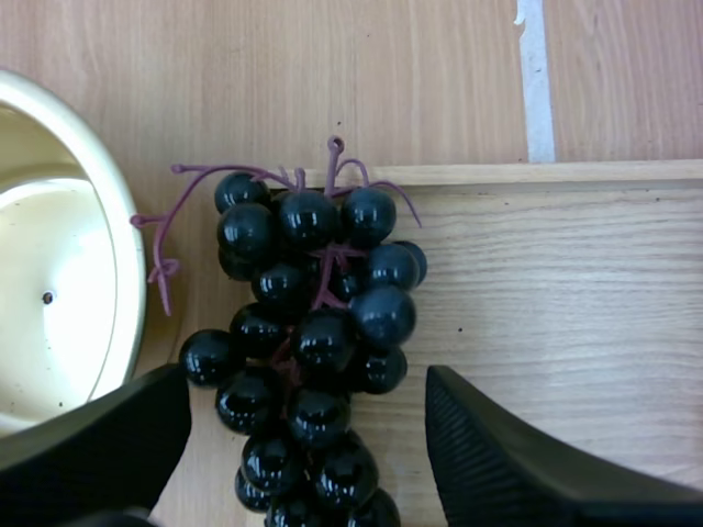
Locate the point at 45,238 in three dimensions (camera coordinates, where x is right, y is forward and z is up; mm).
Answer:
(-151, 206, 14)

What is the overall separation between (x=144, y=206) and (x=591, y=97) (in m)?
0.220

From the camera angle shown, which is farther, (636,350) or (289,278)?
(636,350)

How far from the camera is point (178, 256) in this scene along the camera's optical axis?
0.666ft

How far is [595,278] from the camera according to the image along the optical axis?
7.12 inches

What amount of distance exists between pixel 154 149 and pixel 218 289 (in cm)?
7.8

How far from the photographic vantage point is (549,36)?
0.201 m

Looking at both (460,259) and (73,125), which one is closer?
(73,125)

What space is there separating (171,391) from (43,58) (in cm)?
21.2

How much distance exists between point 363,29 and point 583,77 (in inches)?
4.25

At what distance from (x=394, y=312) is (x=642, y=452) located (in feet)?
0.425

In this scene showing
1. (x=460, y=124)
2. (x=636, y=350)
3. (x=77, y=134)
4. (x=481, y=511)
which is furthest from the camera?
(x=460, y=124)

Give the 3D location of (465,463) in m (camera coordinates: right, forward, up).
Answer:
(0.022, 0.086, -0.040)

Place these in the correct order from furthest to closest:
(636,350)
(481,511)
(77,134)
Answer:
(636,350), (77,134), (481,511)

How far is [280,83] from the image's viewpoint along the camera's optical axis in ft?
0.685

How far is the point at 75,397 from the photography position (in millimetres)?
198

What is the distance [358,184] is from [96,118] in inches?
5.67

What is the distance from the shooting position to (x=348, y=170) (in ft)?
0.579

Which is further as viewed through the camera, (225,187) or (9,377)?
(9,377)

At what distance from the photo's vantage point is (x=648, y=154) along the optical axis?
0.632 ft

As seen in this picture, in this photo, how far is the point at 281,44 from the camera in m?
0.211

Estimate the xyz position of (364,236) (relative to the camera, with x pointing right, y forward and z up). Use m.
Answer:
(0.004, 0.154, 0.011)

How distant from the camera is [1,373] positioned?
0.201 meters
